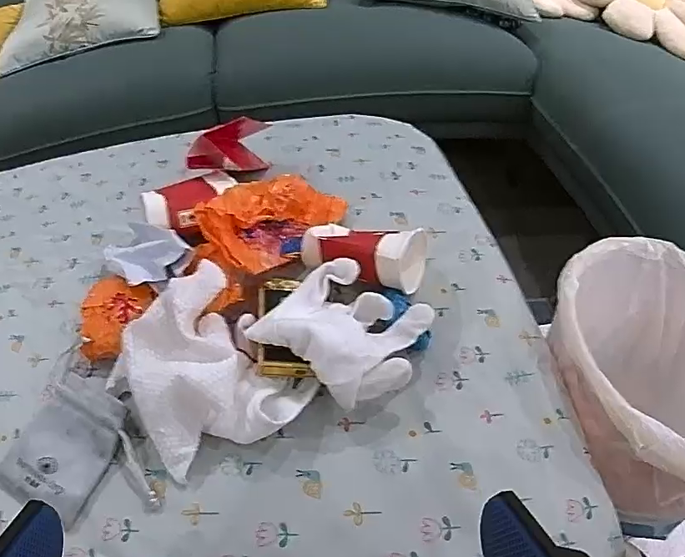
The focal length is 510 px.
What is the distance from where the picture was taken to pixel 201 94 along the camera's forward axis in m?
0.943

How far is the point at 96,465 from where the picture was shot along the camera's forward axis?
28.8 cm

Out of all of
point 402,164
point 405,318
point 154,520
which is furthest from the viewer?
point 402,164

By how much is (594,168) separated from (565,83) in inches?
9.02

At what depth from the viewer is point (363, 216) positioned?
478 mm

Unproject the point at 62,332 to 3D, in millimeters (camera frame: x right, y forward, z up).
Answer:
(-227, 374, -40)

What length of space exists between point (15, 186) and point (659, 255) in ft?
2.383

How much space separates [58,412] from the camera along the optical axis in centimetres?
31.2

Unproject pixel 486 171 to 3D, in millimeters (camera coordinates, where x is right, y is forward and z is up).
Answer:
(394, 1350, 295)

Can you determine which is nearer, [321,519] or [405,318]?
[321,519]

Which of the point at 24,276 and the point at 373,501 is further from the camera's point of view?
the point at 24,276

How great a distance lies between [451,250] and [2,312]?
408 millimetres

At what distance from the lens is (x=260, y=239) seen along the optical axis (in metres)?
0.416

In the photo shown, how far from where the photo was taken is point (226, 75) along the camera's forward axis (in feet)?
3.105

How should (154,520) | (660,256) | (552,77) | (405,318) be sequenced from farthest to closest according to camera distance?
(552,77) > (660,256) > (405,318) > (154,520)

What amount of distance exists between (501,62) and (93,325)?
99.3 cm

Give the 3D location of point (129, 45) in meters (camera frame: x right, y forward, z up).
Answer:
(-0.448, 0.995, 0.536)

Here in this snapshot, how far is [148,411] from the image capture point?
293 millimetres

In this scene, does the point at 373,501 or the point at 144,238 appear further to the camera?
the point at 144,238

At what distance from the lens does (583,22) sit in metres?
1.213

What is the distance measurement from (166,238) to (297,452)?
19.1cm

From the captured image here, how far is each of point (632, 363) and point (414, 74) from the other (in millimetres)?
720

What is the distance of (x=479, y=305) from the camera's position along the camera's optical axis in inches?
15.78
